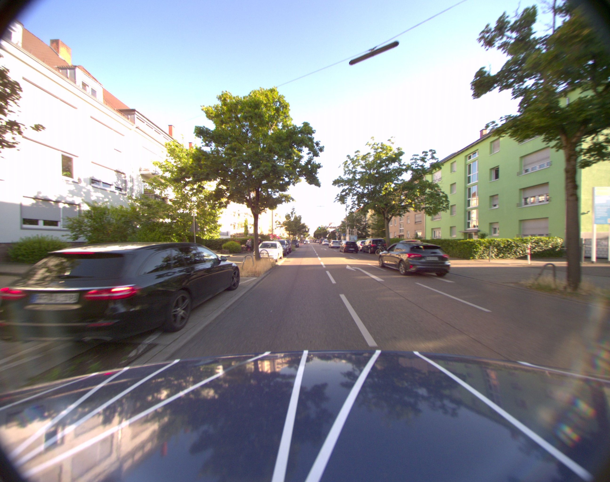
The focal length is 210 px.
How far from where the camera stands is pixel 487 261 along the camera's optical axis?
13.9 meters

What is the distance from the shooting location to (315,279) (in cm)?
873

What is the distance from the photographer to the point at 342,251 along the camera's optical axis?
1056 inches

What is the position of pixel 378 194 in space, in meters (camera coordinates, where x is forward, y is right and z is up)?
(20.11, 6.81, 4.53)

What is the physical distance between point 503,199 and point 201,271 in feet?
86.8

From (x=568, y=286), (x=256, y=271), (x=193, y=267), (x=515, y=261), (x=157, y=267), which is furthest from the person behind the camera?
(x=515, y=261)

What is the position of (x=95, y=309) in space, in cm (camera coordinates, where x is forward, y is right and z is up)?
(255, -250, -78)

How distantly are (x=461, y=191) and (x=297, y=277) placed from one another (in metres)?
26.0

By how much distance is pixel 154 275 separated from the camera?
3.68 meters

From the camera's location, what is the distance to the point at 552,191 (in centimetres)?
1615

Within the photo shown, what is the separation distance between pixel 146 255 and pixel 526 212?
84.7ft

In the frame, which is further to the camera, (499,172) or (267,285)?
(499,172)

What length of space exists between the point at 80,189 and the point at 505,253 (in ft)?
93.0

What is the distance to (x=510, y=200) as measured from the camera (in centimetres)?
1953

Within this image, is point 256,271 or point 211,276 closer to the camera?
point 211,276

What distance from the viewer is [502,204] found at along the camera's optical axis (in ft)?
66.5

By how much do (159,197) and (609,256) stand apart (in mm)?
30502

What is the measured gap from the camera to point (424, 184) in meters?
17.0

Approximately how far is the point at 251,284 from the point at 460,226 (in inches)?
1089

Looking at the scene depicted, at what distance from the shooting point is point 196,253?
4.87 metres

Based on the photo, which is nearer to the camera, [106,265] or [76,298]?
[76,298]

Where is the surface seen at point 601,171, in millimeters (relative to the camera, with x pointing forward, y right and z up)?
(14430, 19868, 4849)

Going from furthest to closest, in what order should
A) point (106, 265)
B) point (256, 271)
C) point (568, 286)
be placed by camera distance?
point (256, 271) → point (568, 286) → point (106, 265)
